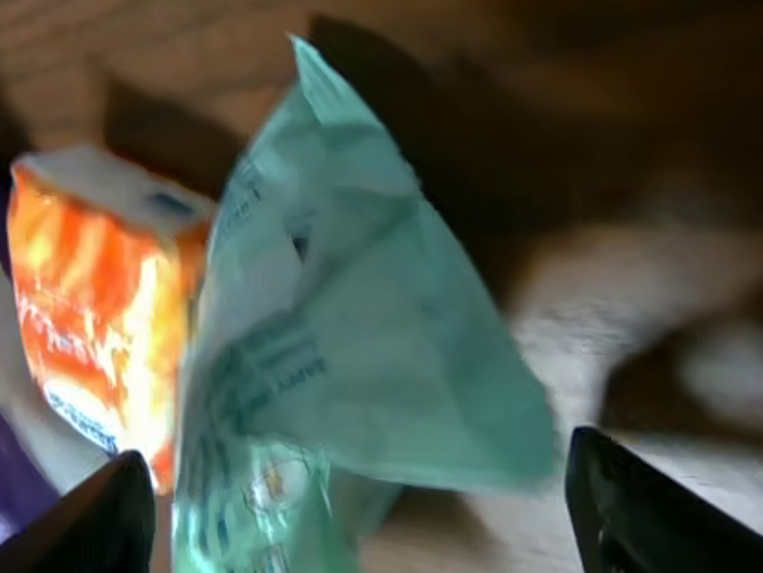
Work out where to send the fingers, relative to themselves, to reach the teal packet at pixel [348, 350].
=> Right 0.001 m / up 0.024 m / forward 0.003 m
